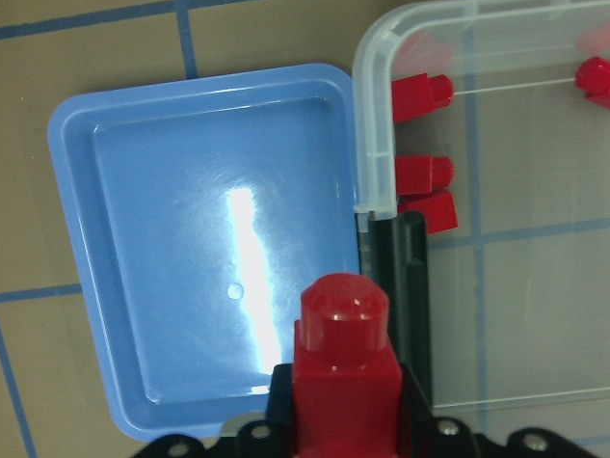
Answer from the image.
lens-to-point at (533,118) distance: 39 centimetres
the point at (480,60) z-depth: 34 centimetres
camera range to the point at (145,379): 45 centimetres
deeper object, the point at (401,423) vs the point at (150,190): the point at (150,190)
